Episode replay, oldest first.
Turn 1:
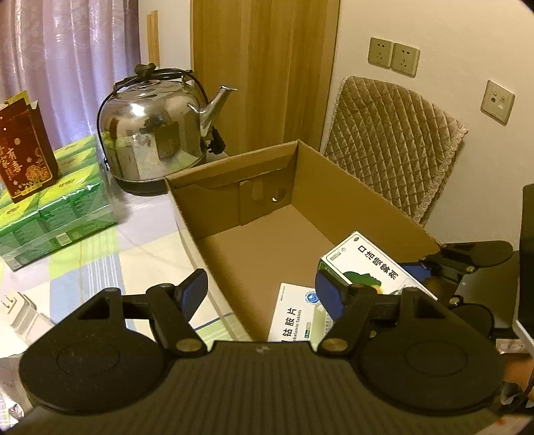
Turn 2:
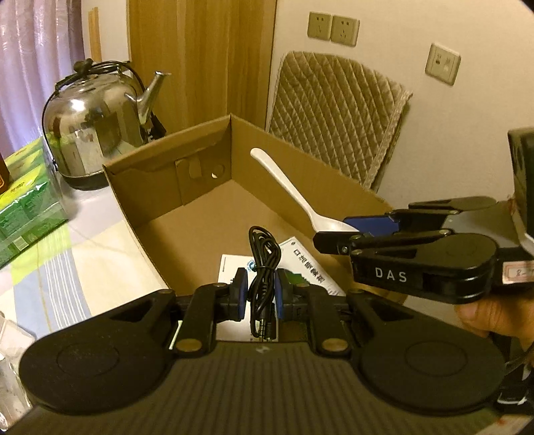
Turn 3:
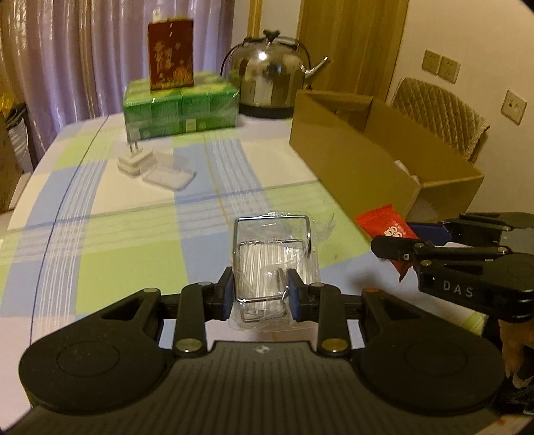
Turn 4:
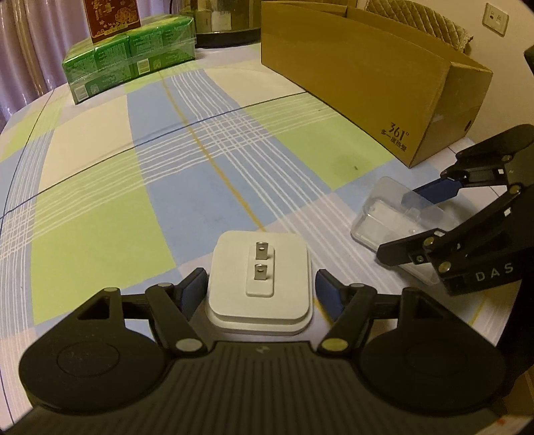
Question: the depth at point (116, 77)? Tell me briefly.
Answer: Somewhere near 14.1 inches.

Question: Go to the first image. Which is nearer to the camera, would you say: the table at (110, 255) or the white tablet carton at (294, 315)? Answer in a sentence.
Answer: That would be the white tablet carton.

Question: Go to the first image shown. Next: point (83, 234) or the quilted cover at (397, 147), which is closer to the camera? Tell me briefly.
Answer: Closer: point (83, 234)

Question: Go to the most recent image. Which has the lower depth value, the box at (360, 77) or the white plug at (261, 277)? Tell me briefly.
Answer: The white plug, it seems.

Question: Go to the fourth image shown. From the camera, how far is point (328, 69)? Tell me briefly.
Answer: 11.0 inches or so.

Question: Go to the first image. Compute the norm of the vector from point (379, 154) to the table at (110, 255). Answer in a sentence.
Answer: It's about 28.2 inches.

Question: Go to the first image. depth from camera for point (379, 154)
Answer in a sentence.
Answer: That's 26.3 inches.

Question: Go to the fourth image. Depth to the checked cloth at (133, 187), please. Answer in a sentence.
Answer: Its depth is about 8.6 inches.

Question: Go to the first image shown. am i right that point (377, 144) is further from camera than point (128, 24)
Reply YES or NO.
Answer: NO

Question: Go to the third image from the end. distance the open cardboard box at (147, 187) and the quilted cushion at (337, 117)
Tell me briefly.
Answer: Straight line: 21.8 inches.

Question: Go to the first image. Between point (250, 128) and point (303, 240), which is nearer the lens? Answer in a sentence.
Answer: It's point (303, 240).

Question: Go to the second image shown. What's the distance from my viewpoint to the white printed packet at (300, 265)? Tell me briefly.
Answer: Roughly 10.5 inches.

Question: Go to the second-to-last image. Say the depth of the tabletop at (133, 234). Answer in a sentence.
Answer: I'd estimate 12.3 inches.

